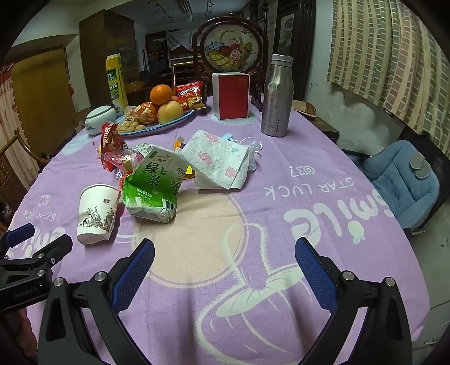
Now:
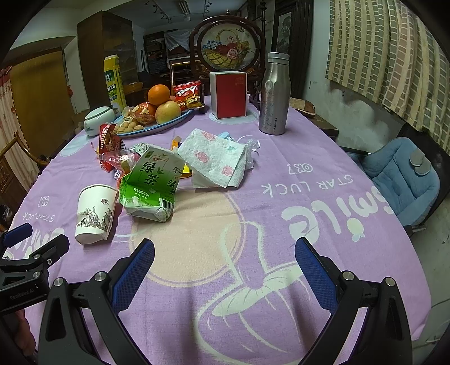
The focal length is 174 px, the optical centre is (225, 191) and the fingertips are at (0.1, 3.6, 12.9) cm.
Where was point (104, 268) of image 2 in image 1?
[104, 268]
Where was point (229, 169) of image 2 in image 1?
[232, 171]
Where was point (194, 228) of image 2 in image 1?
[197, 229]
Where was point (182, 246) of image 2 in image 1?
[185, 247]
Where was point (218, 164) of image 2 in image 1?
[221, 166]
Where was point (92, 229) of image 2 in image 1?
[94, 229]
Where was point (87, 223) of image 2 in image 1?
[89, 223]
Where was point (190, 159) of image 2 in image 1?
[194, 160]
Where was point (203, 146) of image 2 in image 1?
[206, 148]
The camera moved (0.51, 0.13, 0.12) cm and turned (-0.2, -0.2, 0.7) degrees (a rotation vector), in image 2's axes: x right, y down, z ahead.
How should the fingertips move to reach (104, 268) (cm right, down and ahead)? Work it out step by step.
In image 1: (104, 268)
Lens distortion: too large to triangulate
Depth: about 16.9 cm
Right of the camera: about -15.9 cm
Down from the camera: about 10.1 cm
Offset = (right, down, depth) - fingertips = (-15.9, 10.1, 16.9) - (0.1, 3.6, 12.9) = (-16.0, 6.5, 4.0) cm
Is that point where the fingertips would close? no
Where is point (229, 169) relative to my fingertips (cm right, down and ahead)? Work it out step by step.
In image 1: (232, 171)
Lens distortion: small
Without the rotation = (232, 171) rotated by (0.2, 0.2, -0.7) degrees = (232, 170)
Disparity in x = 232 - 229 = 3 px, too small to triangulate
Depth: about 25.9 cm
Right of the camera = (x - centre x) * depth / focal length = (229 - 225) * 25.9 / 174 = 0.6 cm
Down from the camera = (y - centre y) * depth / focal length = (169 - 191) * 25.9 / 174 = -3.3 cm
Offset = (right, down, depth) - fingertips = (0.6, -3.3, 25.9) - (0.1, 3.6, 12.9) = (0.5, -6.9, 13.0) cm
Is that point where the fingertips would close? no
